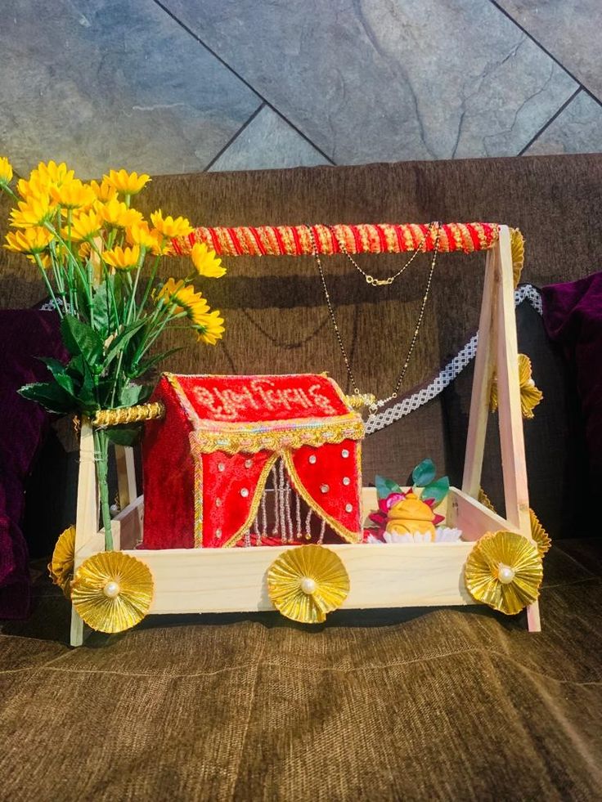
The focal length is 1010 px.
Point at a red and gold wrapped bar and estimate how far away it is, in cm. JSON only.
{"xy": [345, 237], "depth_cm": 106.0}
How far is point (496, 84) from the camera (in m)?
1.362
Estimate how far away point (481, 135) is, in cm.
136.7
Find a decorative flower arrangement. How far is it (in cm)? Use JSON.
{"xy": [411, 509], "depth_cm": 106.4}
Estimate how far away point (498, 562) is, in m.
0.956
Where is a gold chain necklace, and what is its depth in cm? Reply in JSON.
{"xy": [357, 392], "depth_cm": 113.0}
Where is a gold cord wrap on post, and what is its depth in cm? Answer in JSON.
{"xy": [128, 415], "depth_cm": 95.0}
